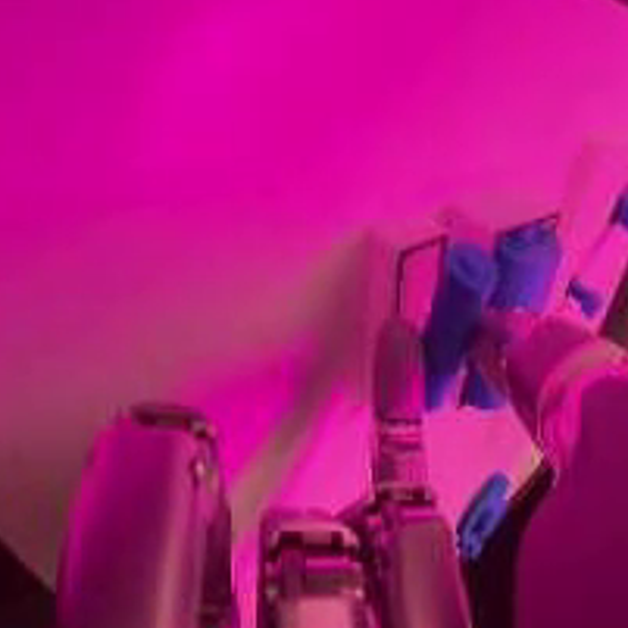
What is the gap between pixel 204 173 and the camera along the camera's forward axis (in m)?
0.09

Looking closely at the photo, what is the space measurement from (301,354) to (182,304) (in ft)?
0.14

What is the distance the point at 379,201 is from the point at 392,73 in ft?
0.10

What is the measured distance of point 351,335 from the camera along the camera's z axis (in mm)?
139

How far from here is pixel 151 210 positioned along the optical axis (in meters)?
0.09

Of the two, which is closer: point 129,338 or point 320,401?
point 129,338

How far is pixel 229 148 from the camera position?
93 millimetres

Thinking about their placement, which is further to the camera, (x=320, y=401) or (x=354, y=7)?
(x=320, y=401)

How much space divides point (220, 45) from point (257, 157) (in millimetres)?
22

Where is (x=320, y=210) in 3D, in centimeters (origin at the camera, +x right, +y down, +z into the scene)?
(0.1, -2.1, 11.2)

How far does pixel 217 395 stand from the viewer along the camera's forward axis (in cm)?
11.7

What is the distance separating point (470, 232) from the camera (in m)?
0.13

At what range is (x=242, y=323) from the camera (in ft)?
0.37

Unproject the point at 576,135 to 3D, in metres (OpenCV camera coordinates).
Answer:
(0.106, -0.070, 0.159)

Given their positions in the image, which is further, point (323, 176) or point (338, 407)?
point (338, 407)

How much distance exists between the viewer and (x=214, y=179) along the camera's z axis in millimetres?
94

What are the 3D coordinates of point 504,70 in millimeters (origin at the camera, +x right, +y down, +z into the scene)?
(54, -66, 122)

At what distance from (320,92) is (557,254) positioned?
9.0 centimetres

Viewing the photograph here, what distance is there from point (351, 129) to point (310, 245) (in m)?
0.03

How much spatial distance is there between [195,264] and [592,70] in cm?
15.9

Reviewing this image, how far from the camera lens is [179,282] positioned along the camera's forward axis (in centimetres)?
9.8
